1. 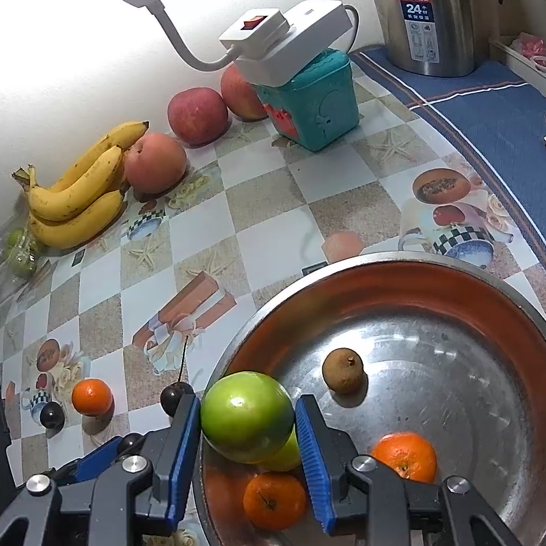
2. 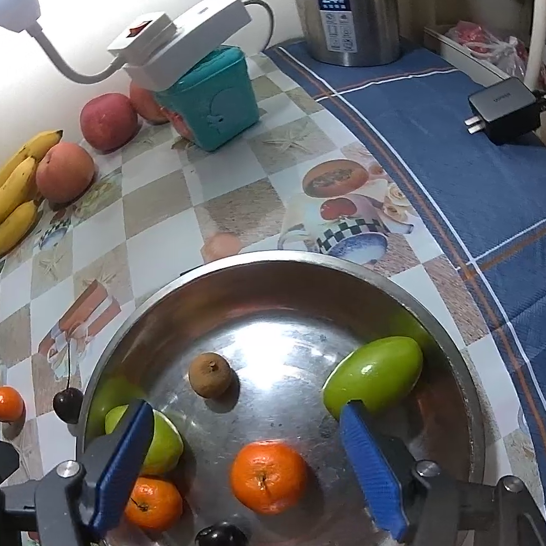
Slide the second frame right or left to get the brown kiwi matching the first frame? right
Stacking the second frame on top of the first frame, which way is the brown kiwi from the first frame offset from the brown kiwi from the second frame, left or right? right
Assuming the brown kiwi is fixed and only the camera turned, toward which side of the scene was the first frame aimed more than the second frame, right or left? left
